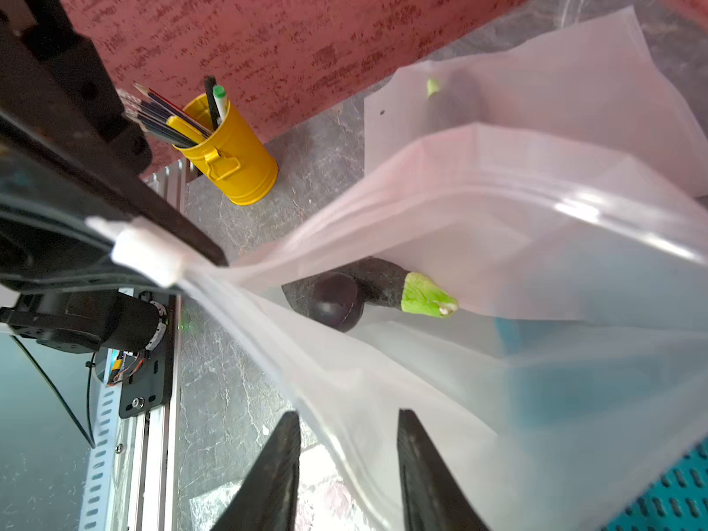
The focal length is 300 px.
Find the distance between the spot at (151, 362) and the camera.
That's 386 mm.
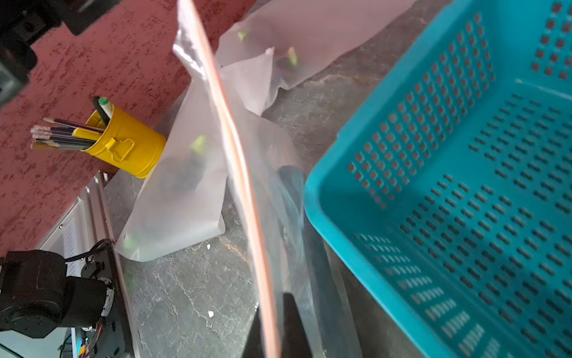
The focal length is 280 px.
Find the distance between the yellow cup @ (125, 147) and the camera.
That's 479 mm.
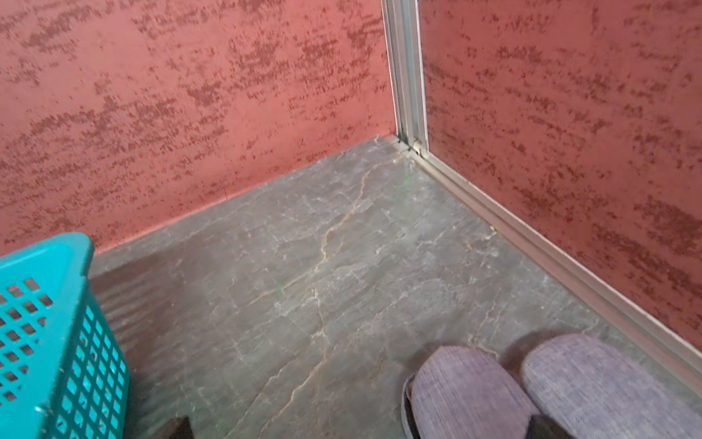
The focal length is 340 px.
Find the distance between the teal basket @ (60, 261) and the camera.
That's 229 mm.
